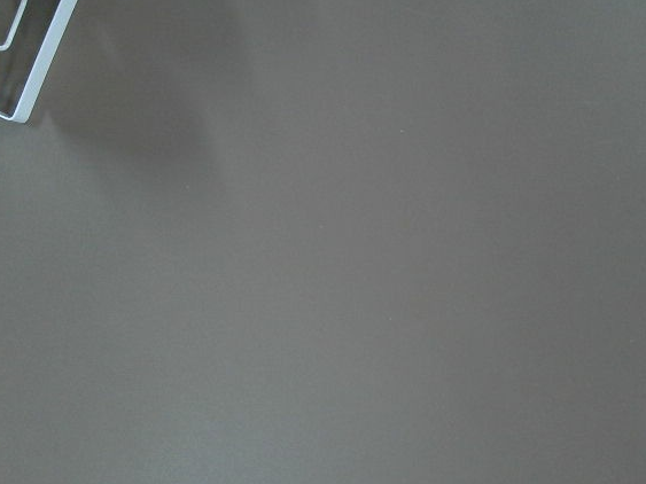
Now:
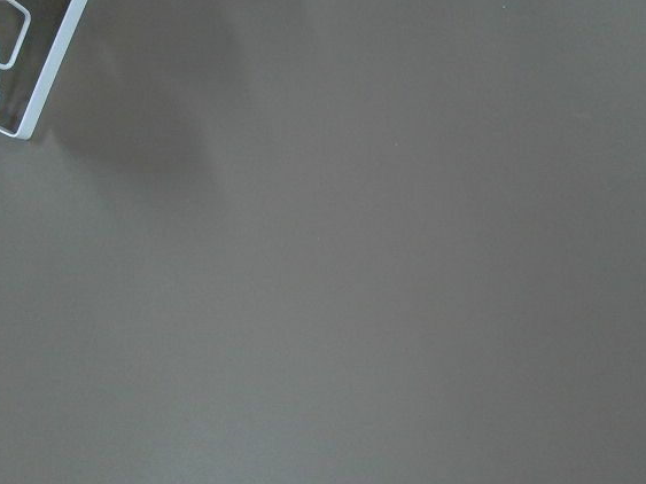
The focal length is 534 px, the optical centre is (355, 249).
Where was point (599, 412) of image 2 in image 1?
[604, 404]
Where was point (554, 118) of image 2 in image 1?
[563, 105]
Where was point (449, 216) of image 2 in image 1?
[454, 204]
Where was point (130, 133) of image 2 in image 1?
[129, 117]
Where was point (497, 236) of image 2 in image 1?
[503, 225]
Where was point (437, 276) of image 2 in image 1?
[442, 266]
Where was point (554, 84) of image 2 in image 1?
[563, 70]
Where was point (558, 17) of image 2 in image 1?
[568, 2]
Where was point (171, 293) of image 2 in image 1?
[171, 280]
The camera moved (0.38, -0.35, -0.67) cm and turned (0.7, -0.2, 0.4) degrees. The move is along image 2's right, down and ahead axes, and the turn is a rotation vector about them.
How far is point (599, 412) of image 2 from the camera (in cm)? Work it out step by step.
In image 1: (604, 404)
Lens distortion: small
Corrected for the turn = (604, 404) rotated by (-0.7, 0.2, -0.4) degrees = (608, 410)
Parallax in x = 608 - 599 = 9 px, too small to triangulate
Estimated depth ≈ 36.9 cm
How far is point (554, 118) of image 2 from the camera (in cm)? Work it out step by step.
In image 1: (563, 105)
Lens distortion: small
Corrected for the turn = (563, 105) rotated by (-0.7, 0.2, -0.4) degrees = (563, 110)
Parallax in x = 563 - 554 = 9 px, too small to triangulate
Estimated depth ≈ 36.0 cm
